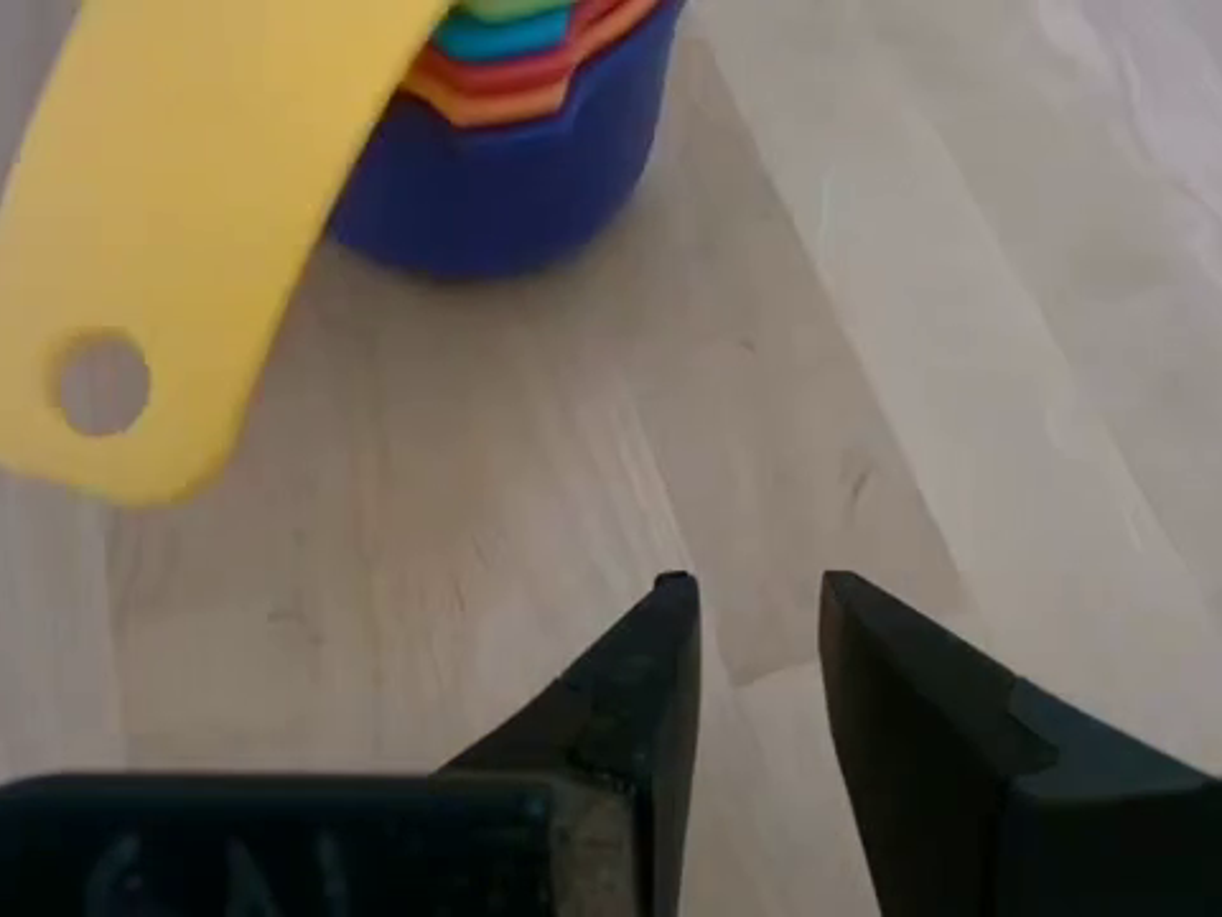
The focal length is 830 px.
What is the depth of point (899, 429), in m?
0.160
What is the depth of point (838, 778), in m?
0.132
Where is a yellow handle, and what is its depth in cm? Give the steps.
Pixel: (210, 105)
Opposite edges: (30, 135), (299, 269)
Size in pixels = sqrt((299 - 30)^2 + (269 - 135)^2) = 301 px
Actual size: about 3.0 cm
Distance = focal length * actual size / size in pixels = 830 * 3.0 / 301 = 8.3 cm
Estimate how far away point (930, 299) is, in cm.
17.4
